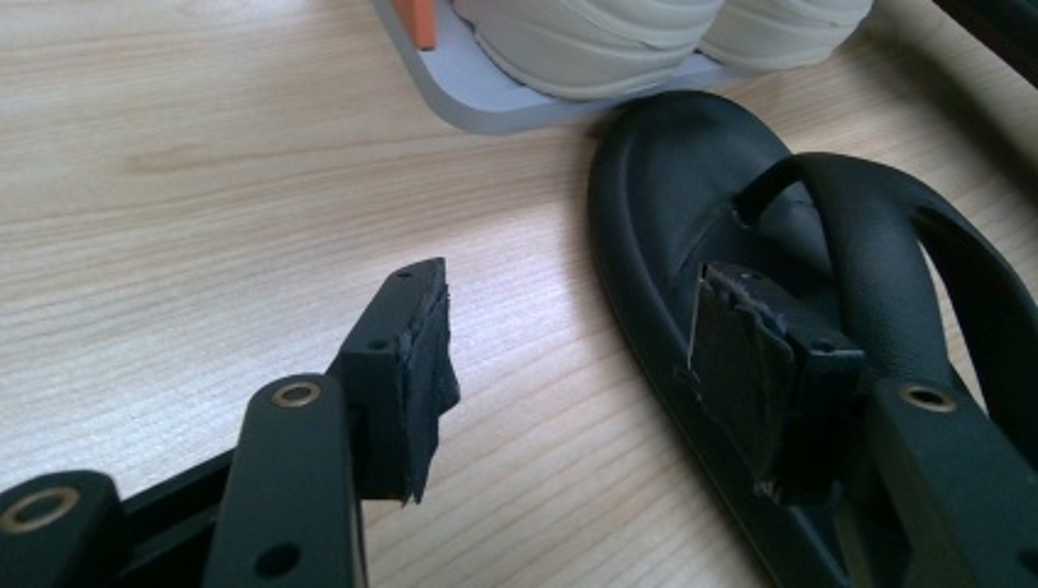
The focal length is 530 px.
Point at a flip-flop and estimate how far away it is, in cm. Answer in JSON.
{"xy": [794, 263], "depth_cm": 20.0}
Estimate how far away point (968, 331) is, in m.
0.185
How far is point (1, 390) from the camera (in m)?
0.120
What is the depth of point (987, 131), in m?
0.328
